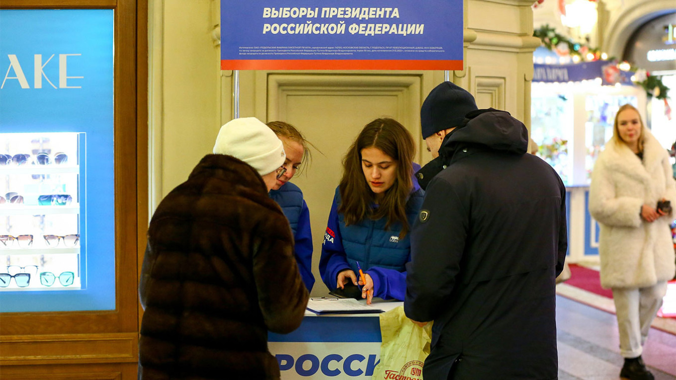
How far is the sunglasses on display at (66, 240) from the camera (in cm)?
290.2
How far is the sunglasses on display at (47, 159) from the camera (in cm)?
287.3
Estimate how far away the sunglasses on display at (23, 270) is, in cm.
288.7
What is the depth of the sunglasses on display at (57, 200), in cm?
288.3
